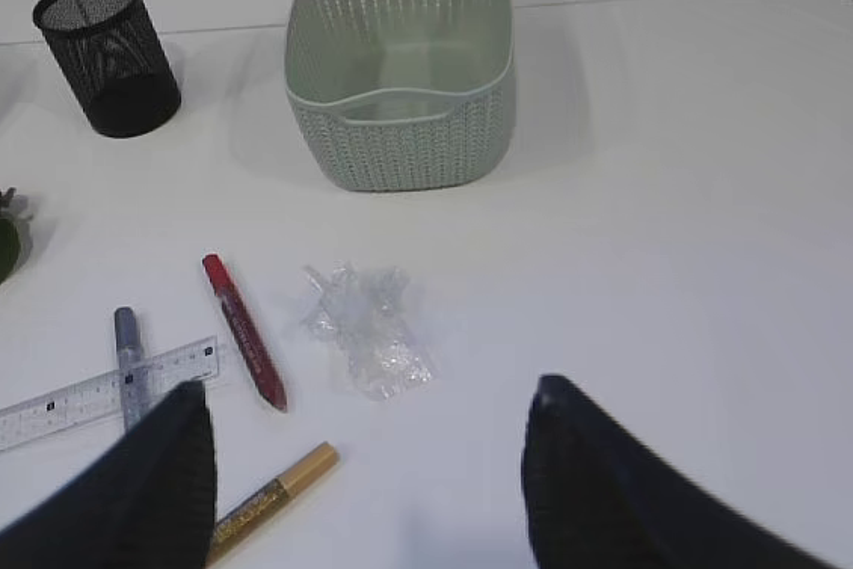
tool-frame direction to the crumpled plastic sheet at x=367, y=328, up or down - down
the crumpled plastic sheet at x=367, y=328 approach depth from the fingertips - 292 mm
